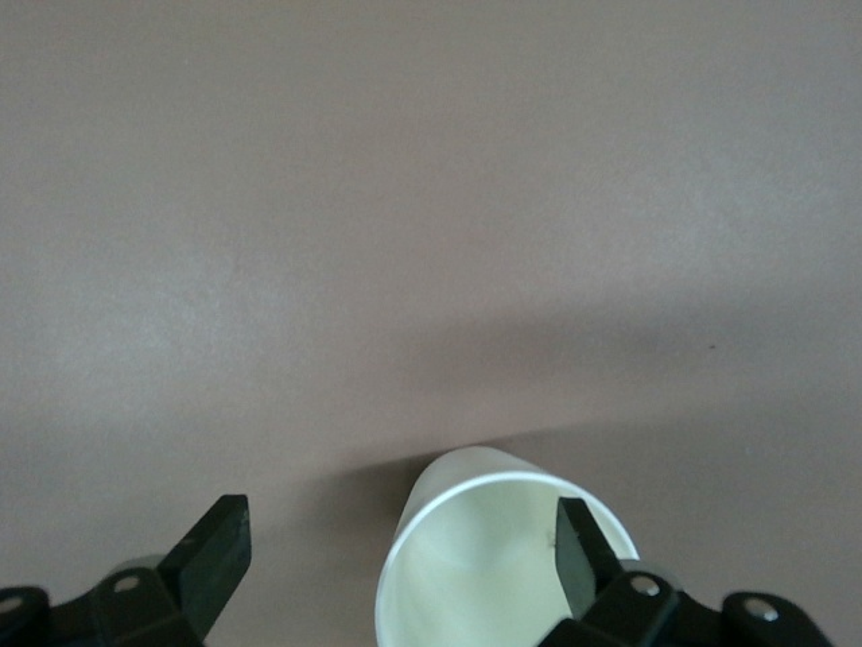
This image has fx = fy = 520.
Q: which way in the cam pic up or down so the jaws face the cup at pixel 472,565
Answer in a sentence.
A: In the gripper's camera frame, the direction toward the cup at pixel 472,565 is down.
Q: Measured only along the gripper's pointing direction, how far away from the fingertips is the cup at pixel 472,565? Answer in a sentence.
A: The fingertips would draw even with the cup at pixel 472,565 after a forward move of 0.050 meters.
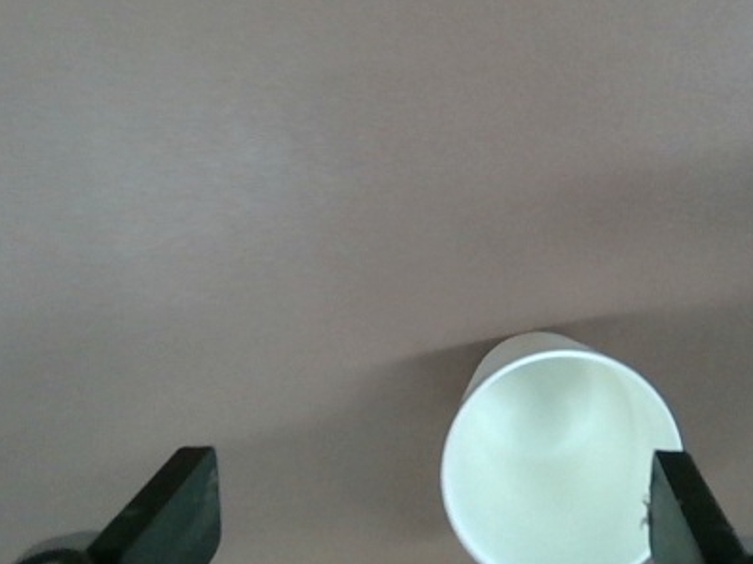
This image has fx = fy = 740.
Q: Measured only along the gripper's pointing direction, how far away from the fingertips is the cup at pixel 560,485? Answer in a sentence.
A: The fingertips would draw even with the cup at pixel 560,485 after a forward move of 0.114 meters.
